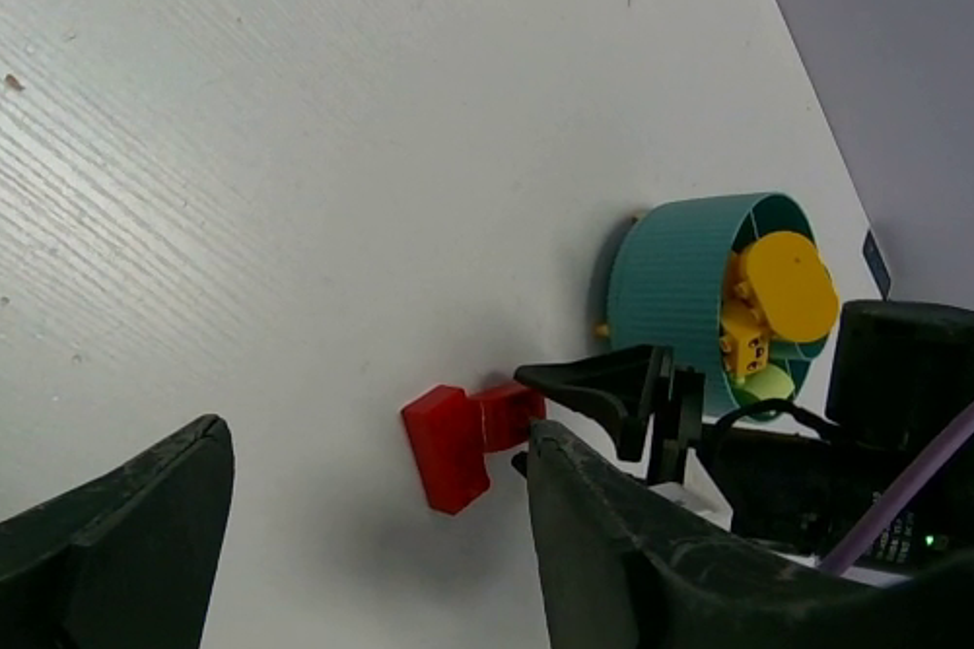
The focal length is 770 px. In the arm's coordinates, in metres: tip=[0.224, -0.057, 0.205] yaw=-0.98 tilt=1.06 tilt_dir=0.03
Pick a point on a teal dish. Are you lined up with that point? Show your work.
Teal dish: pixel (683, 292)
Where the gripper would land if lowered vertically: (45, 371)
Gap right in the image ~ 0.333 m
Gap up in the image ~ 0.034 m
Image right, in the arm's axes = (cos(yaw), sin(yaw)) = (cos(-0.98), sin(-0.98)) = (0.557, -0.830)
Image up, in the arm's axes = (-sin(yaw), cos(yaw)) = (0.830, 0.557)
Move = gap right * image right + gap up * image up = 0.333 * (0.557, -0.830) + 0.034 * (0.830, 0.557) = (0.214, -0.257) m
New position = tip + move = (0.224, -0.057) + (0.214, -0.257) = (0.438, -0.314) m
Distance to move = sqrt(0.214**2 + (-0.257)**2) = 0.334 m
Lined up (within 0.02 m)? 0.334 >= 0.02, so no
